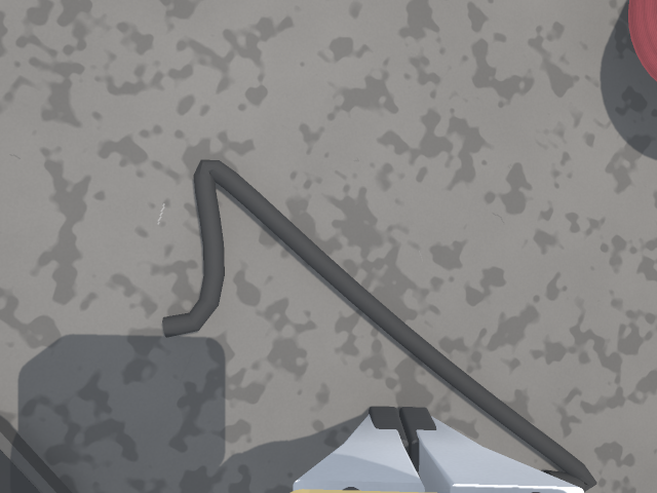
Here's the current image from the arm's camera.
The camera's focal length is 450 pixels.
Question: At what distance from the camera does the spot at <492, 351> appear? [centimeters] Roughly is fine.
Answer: The scene depth at the spot at <492, 351> is 16 cm.

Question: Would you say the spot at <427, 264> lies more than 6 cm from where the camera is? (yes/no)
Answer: yes

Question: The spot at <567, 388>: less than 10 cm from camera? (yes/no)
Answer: no

